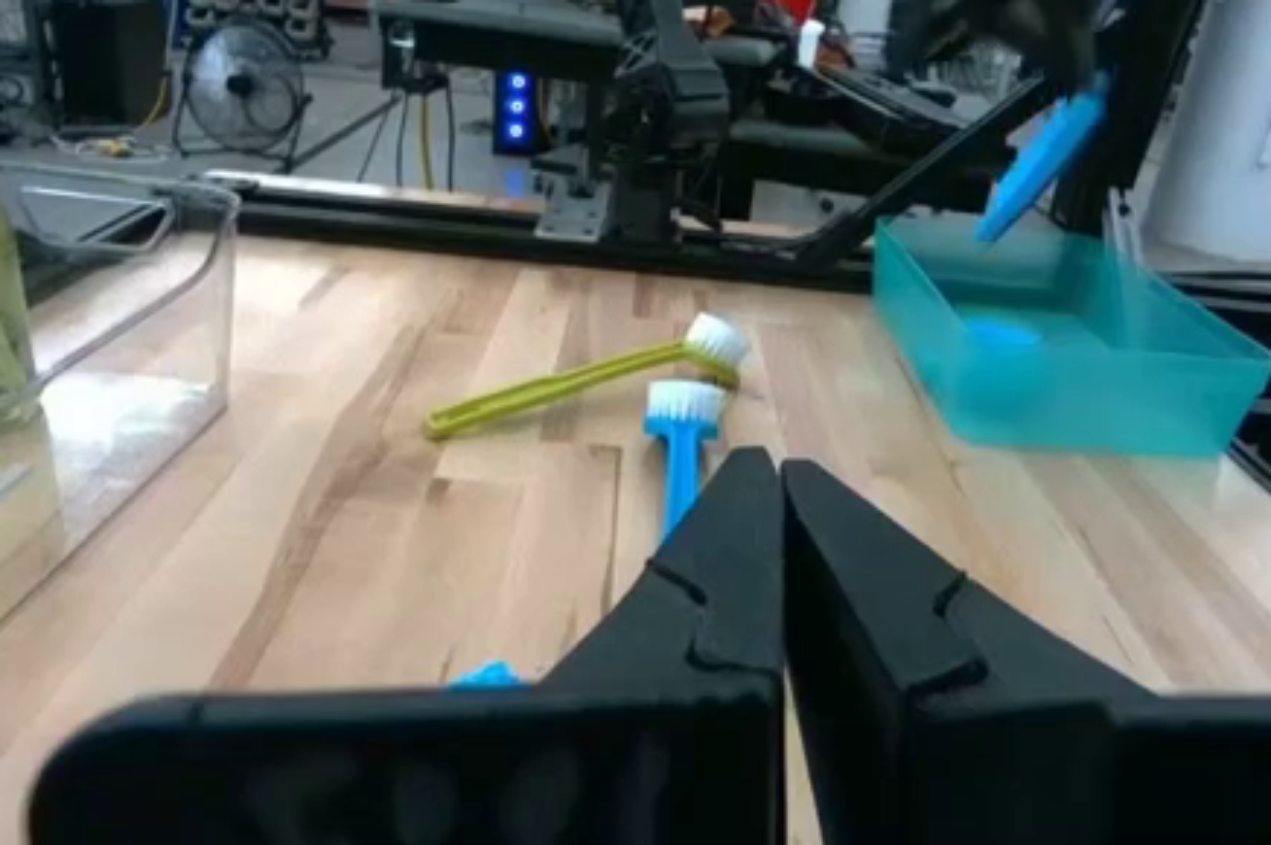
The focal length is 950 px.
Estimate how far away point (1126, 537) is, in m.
0.460
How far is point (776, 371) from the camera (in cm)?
57.9
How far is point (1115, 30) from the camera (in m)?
0.717
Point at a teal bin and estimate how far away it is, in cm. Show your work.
Pixel: (1065, 354)
Edges: (887, 326), (1268, 353)
Span in the image = sqrt((1268 - 887)**2 + (353 - 326)**2) = 382 px
True span ~ 22.6 cm
Depth = focal length * true span / span in the image = 950 * 22.6 / 382 = 56.2 cm
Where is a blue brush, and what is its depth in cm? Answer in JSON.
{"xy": [683, 400], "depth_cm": 47.2}
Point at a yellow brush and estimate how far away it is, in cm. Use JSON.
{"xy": [715, 348], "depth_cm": 54.6}
